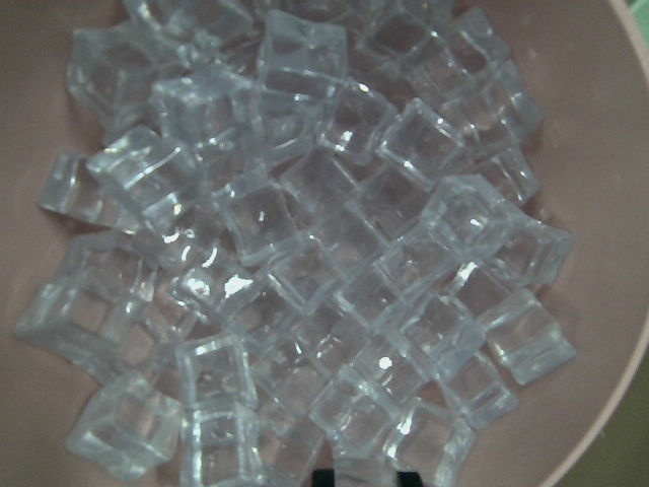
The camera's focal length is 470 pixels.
Question: What's the distance from my viewpoint to the spot at pixel (248, 315)? Roughly is fine.
Answer: about 0.16 m

Question: Checking: how far is the spot at pixel (474, 185) from my camera right now? Roughly is fine.
Answer: about 0.16 m

Question: Estimate how far from the lens the ice located at (305, 255) is. Roughly is fine.
Answer: about 0.16 m

